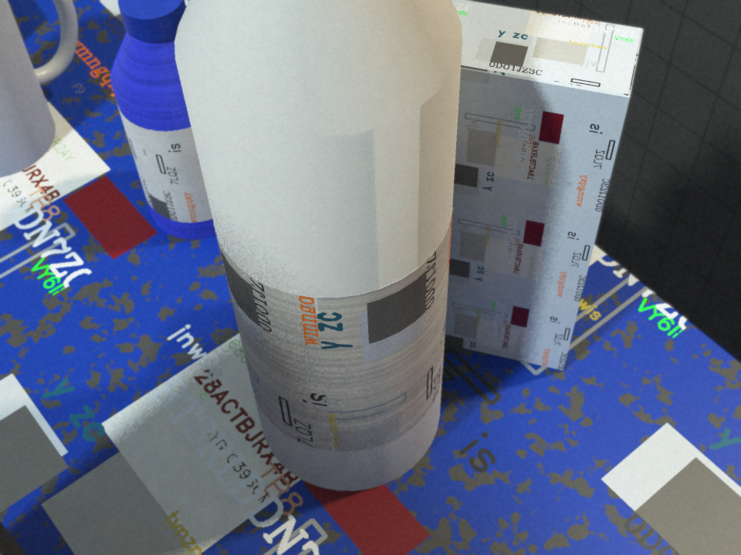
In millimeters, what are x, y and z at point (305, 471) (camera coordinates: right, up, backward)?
(-30, -89, -464)

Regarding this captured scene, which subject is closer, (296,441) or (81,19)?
(296,441)

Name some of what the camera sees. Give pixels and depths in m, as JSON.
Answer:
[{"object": "box", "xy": [531, 173], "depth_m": 0.401}]

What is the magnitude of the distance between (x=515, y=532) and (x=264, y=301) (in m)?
0.177

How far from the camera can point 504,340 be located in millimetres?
499

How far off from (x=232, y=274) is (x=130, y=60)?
163 mm

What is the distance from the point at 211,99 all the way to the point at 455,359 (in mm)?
256

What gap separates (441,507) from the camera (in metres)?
0.464

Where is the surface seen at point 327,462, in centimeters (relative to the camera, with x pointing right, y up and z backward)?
(-1.9, -8.2, -44.8)

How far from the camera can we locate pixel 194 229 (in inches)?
21.85

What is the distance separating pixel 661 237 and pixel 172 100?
0.548 metres

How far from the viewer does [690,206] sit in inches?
33.27

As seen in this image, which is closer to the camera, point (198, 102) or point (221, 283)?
point (198, 102)

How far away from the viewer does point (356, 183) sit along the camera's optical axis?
30.1cm

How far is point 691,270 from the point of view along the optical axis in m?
0.890

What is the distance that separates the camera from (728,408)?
0.491 meters

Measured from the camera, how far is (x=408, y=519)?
46.1 centimetres

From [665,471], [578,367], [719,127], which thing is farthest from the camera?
[719,127]
